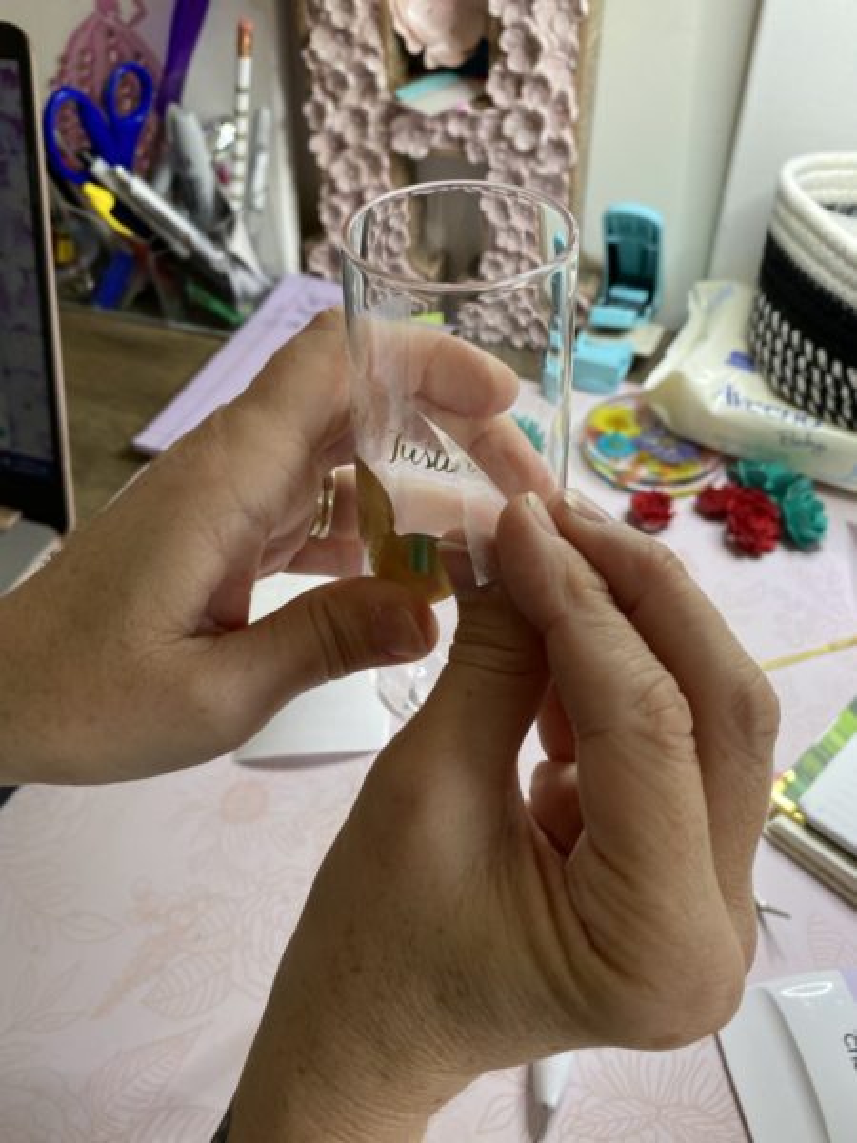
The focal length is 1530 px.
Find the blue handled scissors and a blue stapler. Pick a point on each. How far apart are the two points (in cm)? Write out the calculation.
Blue handled scissors: at (99, 122), depth ≈ 84.2 cm
Blue stapler: at (629, 267), depth ≈ 84.3 cm
Offset across the image ≈ 30.3 cm
Depth offset = 84.3 - 84.2 = 0.1 cm
Total distance = sqrt(offset across the image^2 + depth offset^2) = sqrt(30.3^2 + 0.1^2) = 30.3 cm
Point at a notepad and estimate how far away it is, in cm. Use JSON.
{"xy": [240, 359], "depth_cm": 85.4}
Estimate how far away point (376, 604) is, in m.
0.561
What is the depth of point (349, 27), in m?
0.805
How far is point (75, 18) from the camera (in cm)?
84.3
